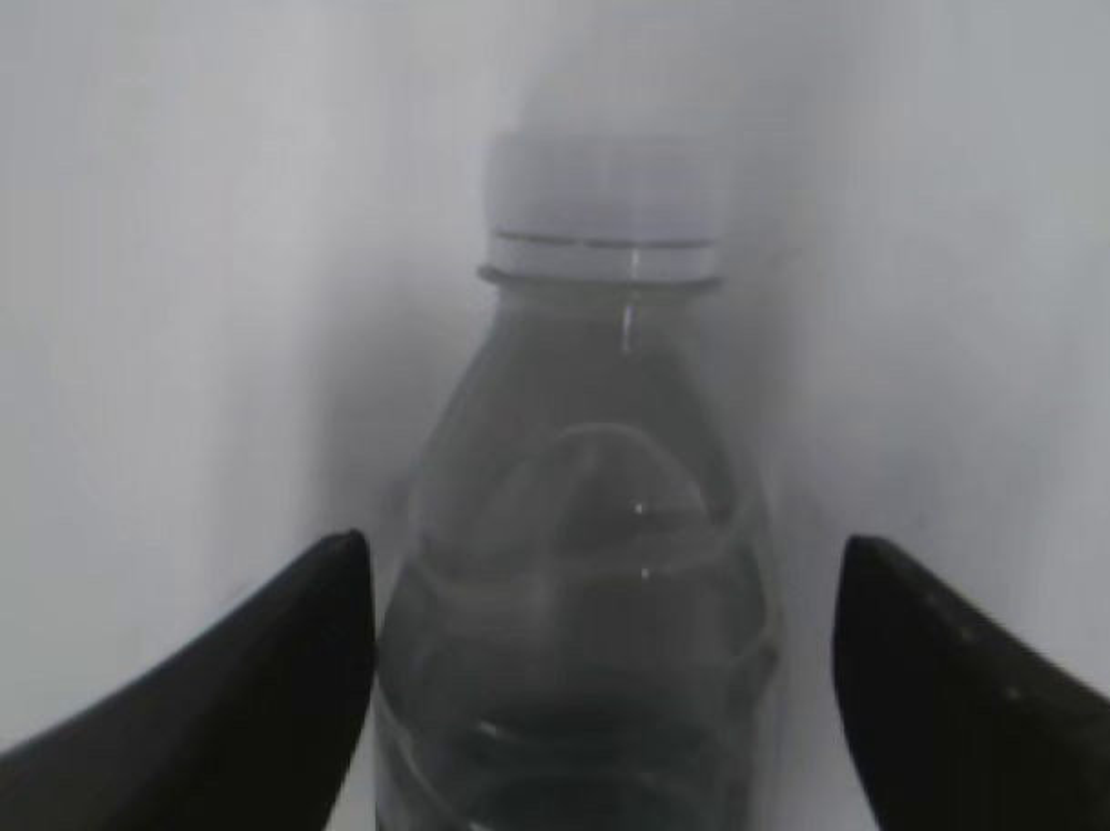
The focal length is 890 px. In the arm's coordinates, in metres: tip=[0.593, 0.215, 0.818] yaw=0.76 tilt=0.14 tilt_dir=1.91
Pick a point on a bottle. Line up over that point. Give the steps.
Bottle: at (576, 667)
Going straight down, the gripper lands at: (589, 520)
Offset right in the image ≈ -0.003 m
Offset up in the image ≈ -0.025 m
Image right, in the arm's axes = (cos(yaw), sin(yaw)) = (cos(0.76), sin(0.76)) = (0.725, 0.689)
Image up, in the arm's axes = (-sin(yaw), cos(yaw)) = (-0.689, 0.725)
Move = offset right * image right + offset up * image up = -0.003 * (0.725, 0.689) + (-0.025) * (-0.689, 0.725) = (0.015, -0.020) m
Target = tip + move = (0.593, 0.215) + (0.015, -0.020) = (0.608, 0.195) m
Distance to move = sqrt(0.015^2 + (-0.020)^2) = 0.025 m
Already lined up (within 0.02 m)? 0.025 >= 0.02, so no
